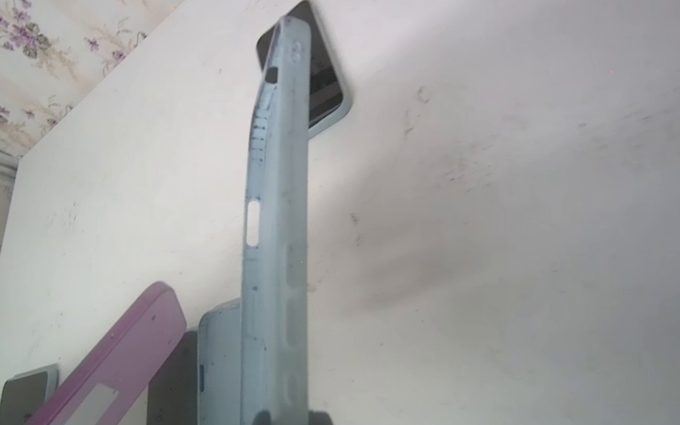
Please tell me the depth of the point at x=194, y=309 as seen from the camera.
Depth: 32.7 cm.

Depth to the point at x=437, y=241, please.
Roughly 24.5 cm.

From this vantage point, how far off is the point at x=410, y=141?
About 27.6 cm from the camera.

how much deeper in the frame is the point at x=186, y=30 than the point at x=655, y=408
31.6 cm farther.

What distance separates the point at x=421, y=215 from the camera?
Looks like 25.6 cm.

